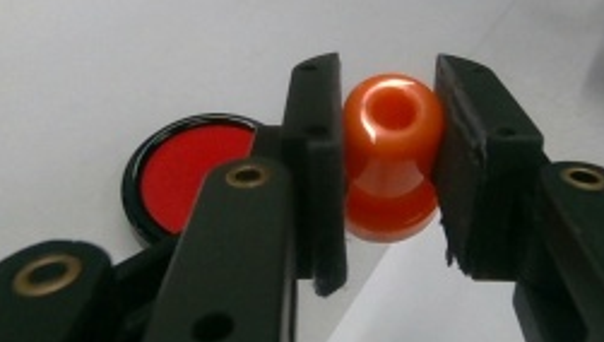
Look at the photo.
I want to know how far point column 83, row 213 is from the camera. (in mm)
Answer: 203 mm
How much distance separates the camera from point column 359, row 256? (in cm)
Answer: 20.3 cm
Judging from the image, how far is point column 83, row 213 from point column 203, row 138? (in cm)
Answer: 5.2 cm
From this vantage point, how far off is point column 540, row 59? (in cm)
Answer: 29.4 cm
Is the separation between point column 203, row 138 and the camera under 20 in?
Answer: Yes
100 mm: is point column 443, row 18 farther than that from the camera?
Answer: Yes
